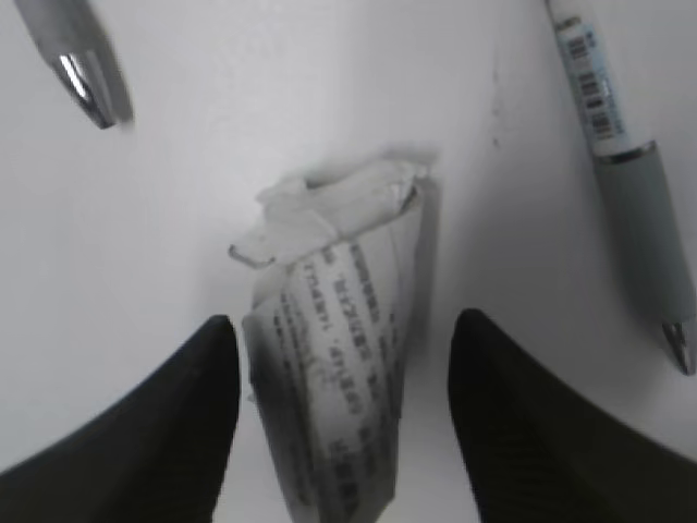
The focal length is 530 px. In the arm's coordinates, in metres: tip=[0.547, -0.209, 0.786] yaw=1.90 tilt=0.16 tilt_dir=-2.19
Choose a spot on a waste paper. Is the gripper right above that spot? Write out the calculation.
Waste paper: pixel (328, 361)
Spot straight below the gripper: (345, 353)
Gap right in the image ≈ 0.000 m
Gap up in the image ≈ 0.015 m
Image right, in the arm's axes = (cos(yaw), sin(yaw)) = (cos(1.90), sin(1.90)) = (-0.323, 0.946)
Image up, in the arm's axes = (-sin(yaw), cos(yaw)) = (-0.946, -0.323)
Move = gap right × image right + gap up × image up = 0.000 × (-0.323, 0.946) + 0.015 × (-0.946, -0.323) = (-0.014, -0.005) m
Goal = tip + move = (0.547, -0.209) + (-0.014, -0.005) = (0.533, -0.214) m
Distance to move = √((-0.014)² + (-0.005)²) = 0.015 m
Lined up (within 0.02 m)? 0.015 < 0.02, so yes
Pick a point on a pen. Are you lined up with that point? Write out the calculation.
Pen: pixel (615, 163)
Spot straight below the gripper: (345, 353)
Gap right in the image ≈ 0.055 m
Gap up in the image ≈ 0.043 m
Image right, in the arm's axes = (cos(yaw), sin(yaw)) = (cos(1.90), sin(1.90)) = (-0.323, 0.946)
Image up, in the arm's axes = (-sin(yaw), cos(yaw)) = (-0.946, -0.323)
Move = gap right × image right + gap up × image up = 0.055 × (-0.323, 0.946) + 0.043 × (-0.946, -0.323) = (-0.058, 0.038) m
Goal = tip + move = (0.547, -0.209) + (-0.058, 0.038) = (0.489, -0.171) m
Distance to move = √((-0.058)² + 0.038²) = 0.069 m
Lined up (within 0.02 m)? 0.069 ≥ 0.02, so no
